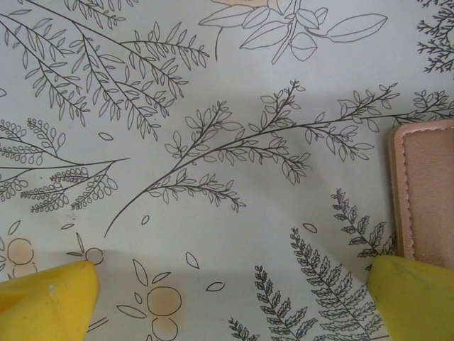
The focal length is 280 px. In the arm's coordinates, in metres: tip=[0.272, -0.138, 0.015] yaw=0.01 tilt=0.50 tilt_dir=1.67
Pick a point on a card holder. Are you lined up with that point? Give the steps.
Card holder: pixel (421, 150)
Going straight down, the gripper lands at: (235, 269)
Offset right in the picture ≈ 0.062 m
Offset up in the picture ≈ 0.039 m
Picture right, in the arm's axes = (cos(yaw), sin(yaw)) = (cos(0.01), sin(0.01)) = (1.000, 0.010)
Picture up, in the arm's axes = (-sin(yaw), cos(yaw)) = (-0.010, 1.000)
Move = offset right × picture right + offset up × picture up = 0.062 × (1.000, 0.010) + 0.039 × (-0.010, 1.000) = (0.062, 0.040) m
Goal = tip + move = (0.272, -0.138) + (0.062, 0.040) = (0.334, -0.098) m
Length of the move = √(0.062² + 0.040²) = 0.074 m
Lined up (within 0.02 m)? 0.074 ≥ 0.02, so no
